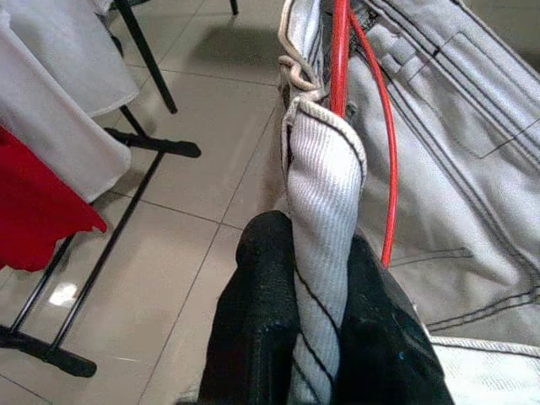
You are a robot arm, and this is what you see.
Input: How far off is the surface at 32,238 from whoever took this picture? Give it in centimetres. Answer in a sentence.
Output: In this image, the depth of the surface at 32,238 is roughly 77.7 centimetres.
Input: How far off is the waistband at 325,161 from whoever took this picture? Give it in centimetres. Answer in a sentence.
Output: In this image, the depth of the waistband at 325,161 is roughly 6.0 centimetres.
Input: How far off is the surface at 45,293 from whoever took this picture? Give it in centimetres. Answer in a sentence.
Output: In this image, the depth of the surface at 45,293 is roughly 93.7 centimetres.
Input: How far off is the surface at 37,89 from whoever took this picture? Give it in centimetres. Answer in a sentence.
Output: In this image, the depth of the surface at 37,89 is roughly 62.9 centimetres.
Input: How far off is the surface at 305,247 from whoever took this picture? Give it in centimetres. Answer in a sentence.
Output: In this image, the depth of the surface at 305,247 is roughly 6.1 centimetres.
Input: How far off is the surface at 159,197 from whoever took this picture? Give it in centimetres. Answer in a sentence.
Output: In this image, the depth of the surface at 159,197 is roughly 101.4 centimetres.
